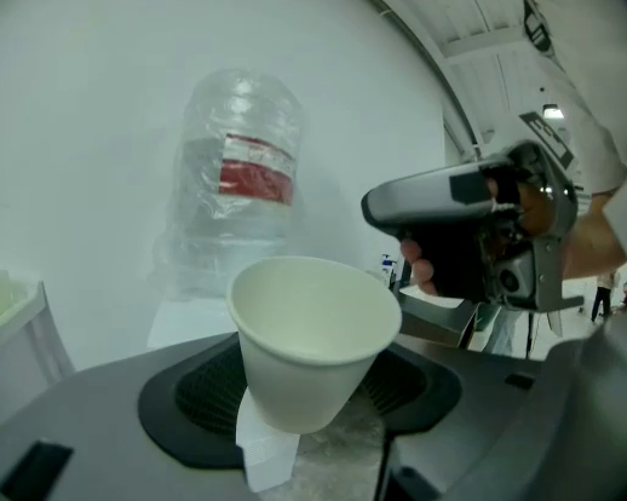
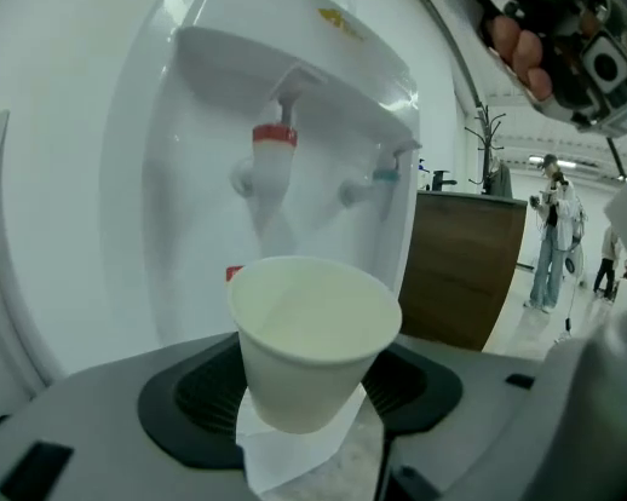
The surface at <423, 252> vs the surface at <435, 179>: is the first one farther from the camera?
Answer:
No.
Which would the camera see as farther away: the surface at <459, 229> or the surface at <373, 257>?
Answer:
The surface at <459, 229>.
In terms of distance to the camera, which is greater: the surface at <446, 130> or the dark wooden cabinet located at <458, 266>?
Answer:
The surface at <446, 130>.
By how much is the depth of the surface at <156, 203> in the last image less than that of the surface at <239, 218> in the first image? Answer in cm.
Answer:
16.7 centimeters.
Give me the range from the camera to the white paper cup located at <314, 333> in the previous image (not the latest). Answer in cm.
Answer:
9.2 centimeters.
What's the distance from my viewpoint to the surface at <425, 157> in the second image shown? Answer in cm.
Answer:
82.1 centimeters.
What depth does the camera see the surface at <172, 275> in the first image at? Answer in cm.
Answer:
25.5 centimeters.
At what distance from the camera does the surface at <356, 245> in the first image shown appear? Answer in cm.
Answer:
76.7 centimeters.
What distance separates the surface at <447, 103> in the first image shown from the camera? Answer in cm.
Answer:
137.6 centimeters.
